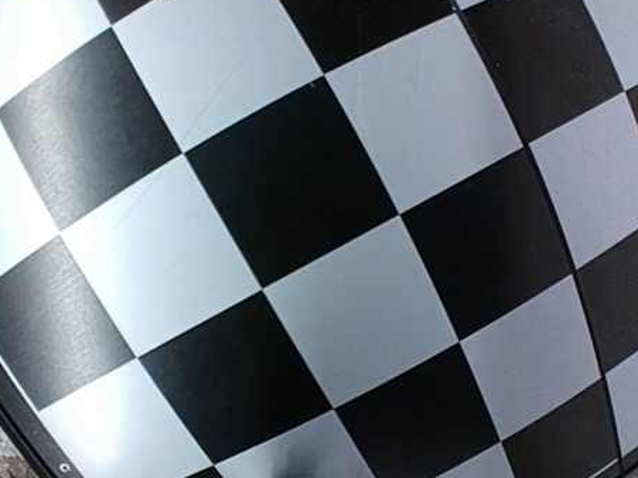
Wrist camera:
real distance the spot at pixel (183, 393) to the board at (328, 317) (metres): 0.036
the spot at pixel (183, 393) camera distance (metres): 0.099
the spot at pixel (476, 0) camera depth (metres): 0.092
